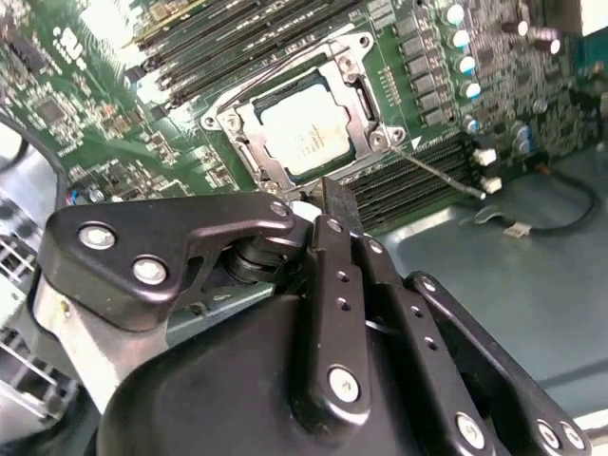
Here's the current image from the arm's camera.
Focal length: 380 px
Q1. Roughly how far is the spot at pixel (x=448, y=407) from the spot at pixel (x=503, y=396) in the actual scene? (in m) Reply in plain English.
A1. Measured point to point, the spot at pixel (x=448, y=407) and the spot at pixel (x=503, y=396) are 0.029 m apart.

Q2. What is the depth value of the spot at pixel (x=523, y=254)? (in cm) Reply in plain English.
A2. The spot at pixel (x=523, y=254) is at a depth of 19.9 cm.

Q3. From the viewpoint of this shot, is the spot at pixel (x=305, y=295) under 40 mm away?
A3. no

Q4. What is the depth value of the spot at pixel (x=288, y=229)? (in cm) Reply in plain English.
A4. Seen from the camera, the spot at pixel (x=288, y=229) lies at a depth of 10.9 cm.

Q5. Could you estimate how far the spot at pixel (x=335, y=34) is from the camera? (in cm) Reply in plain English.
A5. The spot at pixel (x=335, y=34) has a depth from the camera of 19.2 cm.

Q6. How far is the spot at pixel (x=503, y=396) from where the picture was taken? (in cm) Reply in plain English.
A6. The estimated depth of the spot at pixel (x=503, y=396) from the camera is 8.6 cm.

